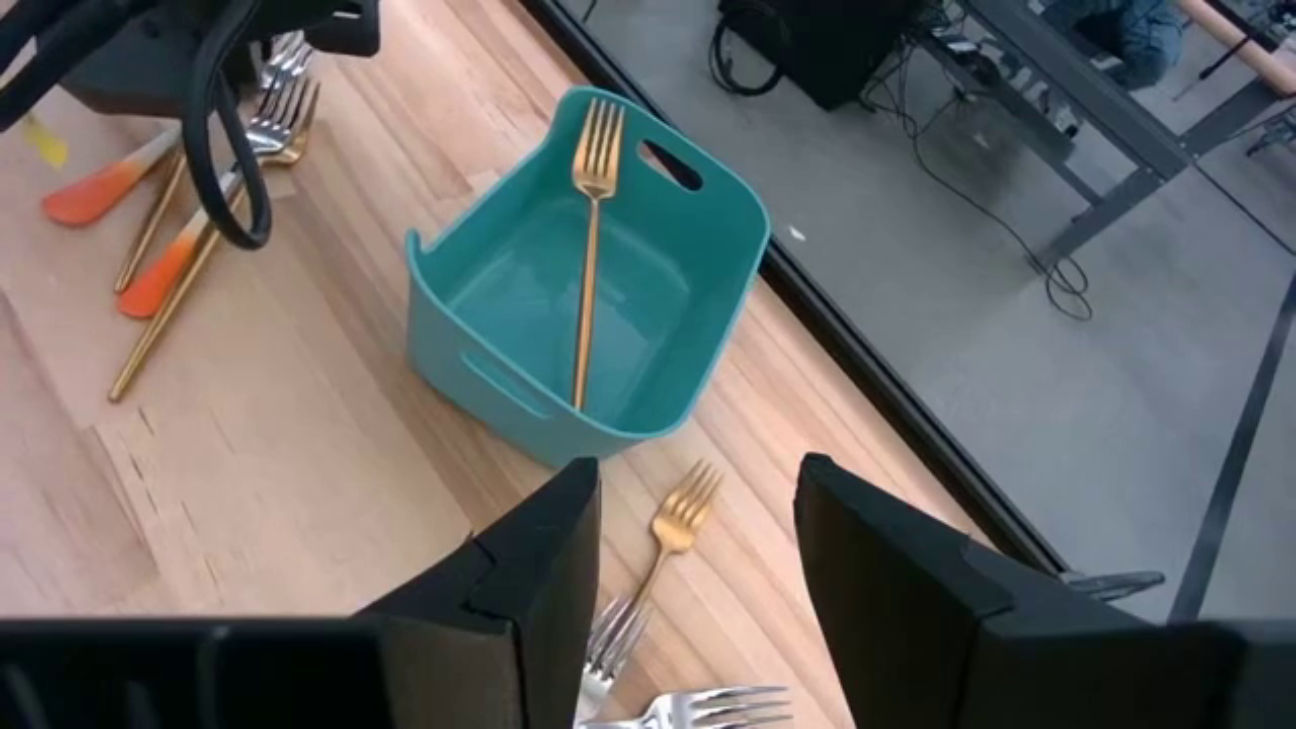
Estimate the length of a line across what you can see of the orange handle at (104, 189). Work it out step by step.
Actual size: about 5.7 cm
Endpoints: (52, 218), (161, 159)
Size in pixels = sqrt((161 - 52)^2 + (218 - 159)^2) = 124 px
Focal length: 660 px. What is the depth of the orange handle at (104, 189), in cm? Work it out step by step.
Depth = focal length * actual size / size in pixels = 660 * 5.7 / 124 = 30.3 cm
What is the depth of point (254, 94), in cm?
38.5
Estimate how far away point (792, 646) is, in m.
0.343
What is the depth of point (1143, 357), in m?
2.533
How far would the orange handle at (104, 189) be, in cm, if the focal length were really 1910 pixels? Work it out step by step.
Depth = focal length * actual size / size in pixels = 1910 * 5.7 / 124 = 87.8 cm
